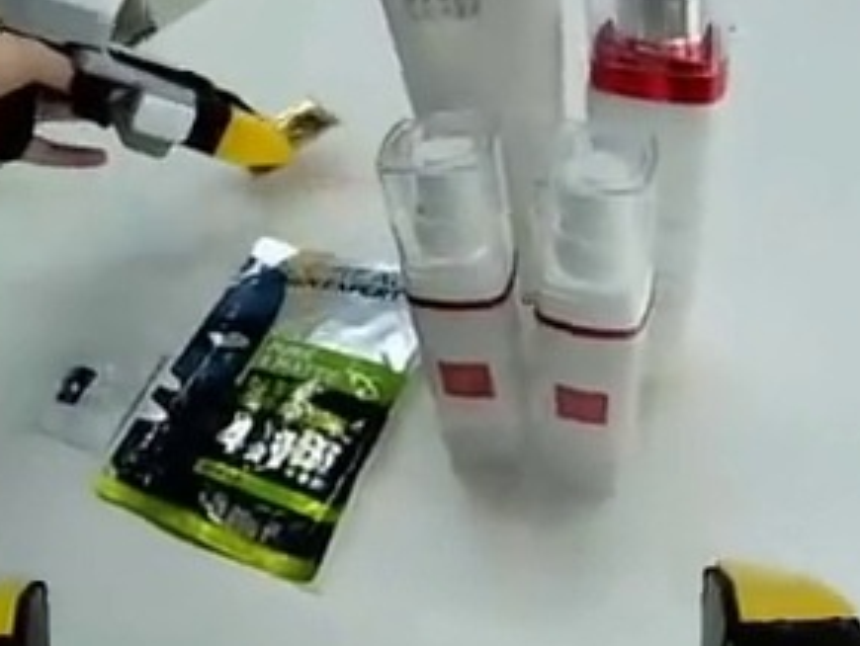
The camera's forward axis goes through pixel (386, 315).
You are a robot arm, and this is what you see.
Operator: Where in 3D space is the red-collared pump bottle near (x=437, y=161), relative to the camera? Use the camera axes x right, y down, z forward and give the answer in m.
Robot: (0.014, -0.035, 0.142)
